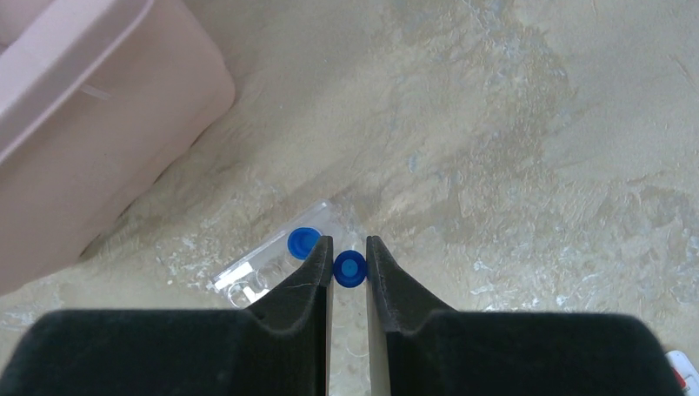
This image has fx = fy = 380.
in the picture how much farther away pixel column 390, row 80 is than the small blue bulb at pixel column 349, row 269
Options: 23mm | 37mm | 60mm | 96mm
96mm
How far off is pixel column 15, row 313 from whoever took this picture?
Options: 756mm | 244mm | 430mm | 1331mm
244mm
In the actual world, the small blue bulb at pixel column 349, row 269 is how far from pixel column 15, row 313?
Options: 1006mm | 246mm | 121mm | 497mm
246mm
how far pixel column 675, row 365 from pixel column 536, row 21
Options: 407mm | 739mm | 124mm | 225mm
225mm
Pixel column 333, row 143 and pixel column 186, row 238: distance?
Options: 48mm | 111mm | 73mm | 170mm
111mm
